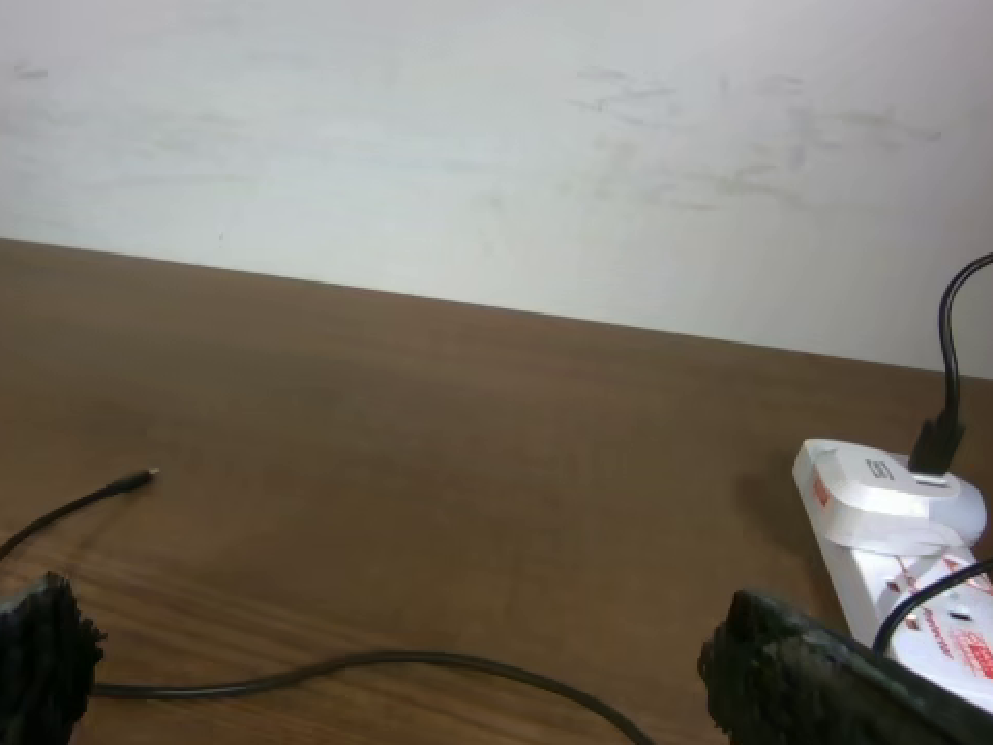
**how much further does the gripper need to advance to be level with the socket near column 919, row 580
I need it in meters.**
~0.168m

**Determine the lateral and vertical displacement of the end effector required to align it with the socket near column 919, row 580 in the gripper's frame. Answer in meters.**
right 0.235m, then down 0.143m

